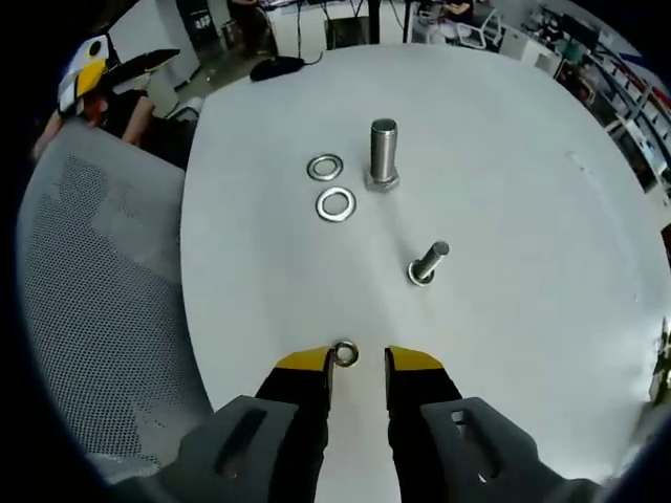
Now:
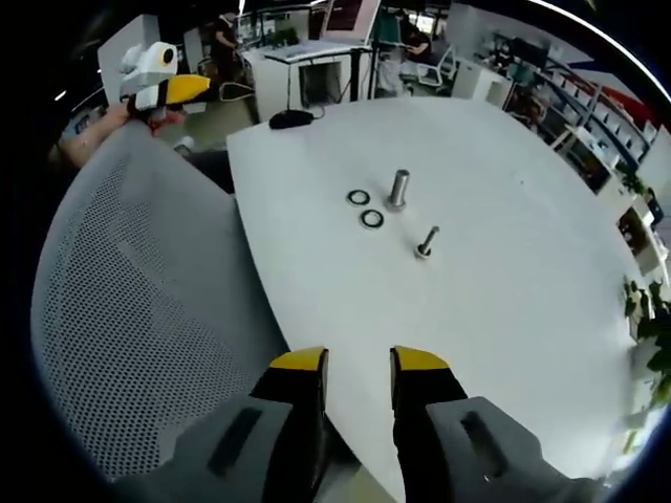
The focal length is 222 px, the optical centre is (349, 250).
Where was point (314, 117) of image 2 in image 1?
[305, 63]
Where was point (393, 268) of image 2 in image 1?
[351, 299]
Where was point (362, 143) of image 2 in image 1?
[358, 88]
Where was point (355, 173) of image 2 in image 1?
[334, 128]
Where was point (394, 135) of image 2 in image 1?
[409, 80]
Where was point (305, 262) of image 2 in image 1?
[228, 270]
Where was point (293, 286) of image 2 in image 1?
[210, 303]
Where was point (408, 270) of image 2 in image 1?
[376, 306]
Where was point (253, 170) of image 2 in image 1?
[213, 134]
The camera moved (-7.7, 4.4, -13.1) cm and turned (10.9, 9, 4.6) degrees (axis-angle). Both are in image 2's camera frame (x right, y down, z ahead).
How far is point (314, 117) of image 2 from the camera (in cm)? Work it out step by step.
Match in image 1: (305, 63)
Lens distortion: too large to triangulate
Depth by eye: about 48.7 cm
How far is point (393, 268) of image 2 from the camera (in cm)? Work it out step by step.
Match in image 1: (351, 299)
Lens distortion: small
Corrected for the turn = (351, 299) rotated by (-10.9, -9, -4.6) degrees = (321, 348)
Shift in y = 348 - 268 = 80 px
Pixels from centre = 348 - 250 = 98 px
Depth = (focal length * move down - pixels from centre * move ahead) / shift = (222 * 4.4 - 98 * (-13.1)) / 80 = (976.8 - (-1283.8)) / 80 = 2260.6 / 80 = 28.3 cm
